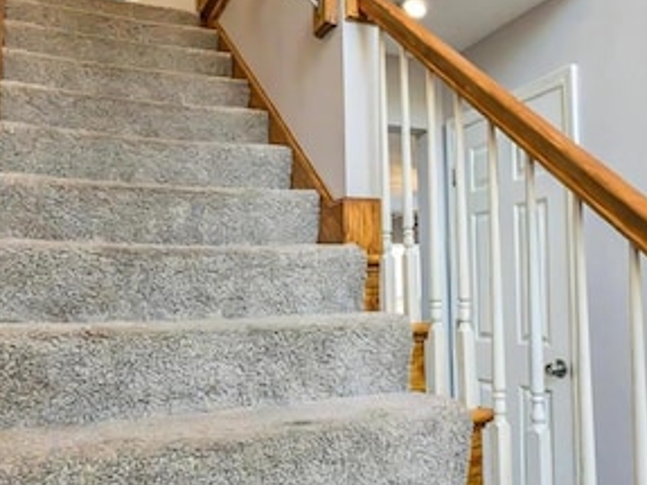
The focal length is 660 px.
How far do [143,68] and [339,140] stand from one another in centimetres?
111

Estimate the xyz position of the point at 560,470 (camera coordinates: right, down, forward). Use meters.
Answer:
(0.90, 0.87, 2.41)

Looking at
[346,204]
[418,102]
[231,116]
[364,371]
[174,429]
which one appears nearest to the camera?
[174,429]

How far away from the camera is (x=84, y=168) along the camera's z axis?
203cm

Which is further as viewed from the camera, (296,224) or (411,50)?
(296,224)

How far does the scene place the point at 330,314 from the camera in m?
1.73

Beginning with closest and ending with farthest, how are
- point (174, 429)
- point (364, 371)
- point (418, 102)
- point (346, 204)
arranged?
point (174, 429)
point (364, 371)
point (346, 204)
point (418, 102)

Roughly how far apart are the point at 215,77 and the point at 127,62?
0.36 meters

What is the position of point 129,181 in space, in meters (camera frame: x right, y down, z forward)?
(-0.61, -0.18, 2.08)

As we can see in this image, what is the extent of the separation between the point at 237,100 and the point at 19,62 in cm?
79

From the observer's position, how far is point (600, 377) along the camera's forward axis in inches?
88.0

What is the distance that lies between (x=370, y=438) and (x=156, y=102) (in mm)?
1590

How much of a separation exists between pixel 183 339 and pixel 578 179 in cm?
84

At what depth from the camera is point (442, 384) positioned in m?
1.53

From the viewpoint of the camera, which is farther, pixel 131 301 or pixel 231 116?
pixel 231 116

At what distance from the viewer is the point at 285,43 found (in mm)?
2327

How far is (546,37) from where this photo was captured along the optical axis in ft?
8.37

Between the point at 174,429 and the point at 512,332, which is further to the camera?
the point at 512,332

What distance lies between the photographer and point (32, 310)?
1482 mm

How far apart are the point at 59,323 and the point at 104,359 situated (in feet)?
0.68

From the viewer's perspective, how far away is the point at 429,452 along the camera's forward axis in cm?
133

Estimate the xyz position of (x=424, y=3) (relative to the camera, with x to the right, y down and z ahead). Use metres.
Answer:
(0.39, -0.90, 2.57)

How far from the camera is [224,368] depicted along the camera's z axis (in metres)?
1.43
